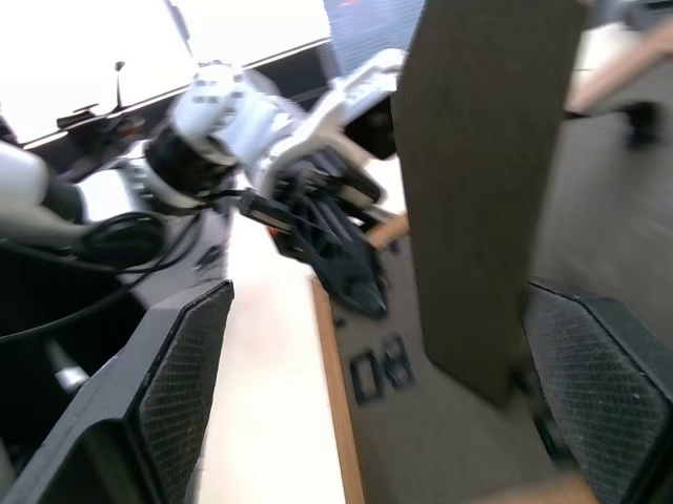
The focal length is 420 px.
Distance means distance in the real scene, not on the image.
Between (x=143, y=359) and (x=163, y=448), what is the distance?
1.4 cm

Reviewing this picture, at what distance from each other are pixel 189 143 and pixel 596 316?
11.05 inches

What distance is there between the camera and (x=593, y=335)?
73 millimetres

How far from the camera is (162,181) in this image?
318 mm

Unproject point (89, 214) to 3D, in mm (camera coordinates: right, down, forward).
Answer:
(-187, -29, 319)

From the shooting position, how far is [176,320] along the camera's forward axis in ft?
0.24

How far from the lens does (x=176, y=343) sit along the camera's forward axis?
2.74 inches

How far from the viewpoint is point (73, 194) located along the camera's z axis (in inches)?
12.37

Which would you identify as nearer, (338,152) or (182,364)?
(182,364)

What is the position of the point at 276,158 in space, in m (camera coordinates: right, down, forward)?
(-0.031, -0.053, 0.234)

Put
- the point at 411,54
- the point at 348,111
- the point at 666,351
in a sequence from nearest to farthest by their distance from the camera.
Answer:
the point at 666,351 → the point at 411,54 → the point at 348,111

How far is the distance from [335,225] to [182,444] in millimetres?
159

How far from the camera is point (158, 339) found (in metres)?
0.07

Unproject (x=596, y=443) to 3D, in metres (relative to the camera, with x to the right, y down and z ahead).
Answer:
(0.046, 0.034, 0.072)

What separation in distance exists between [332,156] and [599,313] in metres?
0.17

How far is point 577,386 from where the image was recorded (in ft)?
0.25

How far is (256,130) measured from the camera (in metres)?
0.27

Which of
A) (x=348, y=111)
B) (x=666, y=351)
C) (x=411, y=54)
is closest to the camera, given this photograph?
(x=666, y=351)

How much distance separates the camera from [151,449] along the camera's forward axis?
0.201ft

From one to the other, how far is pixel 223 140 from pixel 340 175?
0.10 m

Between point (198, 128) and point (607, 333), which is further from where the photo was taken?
point (198, 128)

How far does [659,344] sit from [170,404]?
0.08 m

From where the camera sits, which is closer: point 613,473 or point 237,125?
point 613,473
